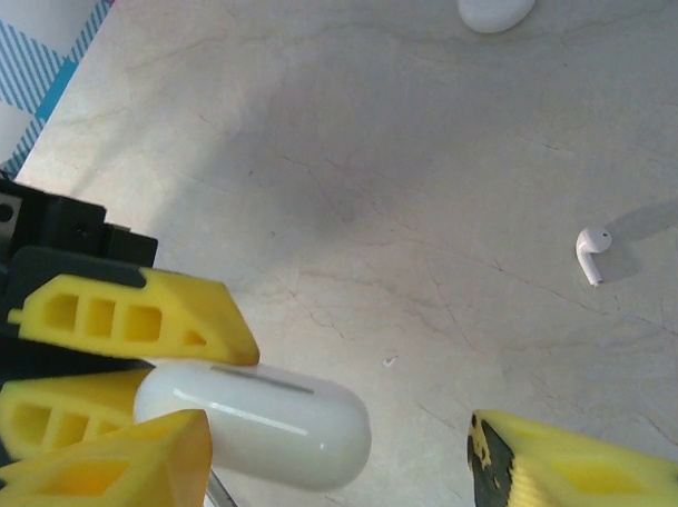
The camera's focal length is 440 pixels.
* **the earbud at (x=593, y=239) side-to-side offset from the fingertips:** Right 5.5in.
* **forward TCP travel left to the earbud at (x=593, y=239):** 6.0in.
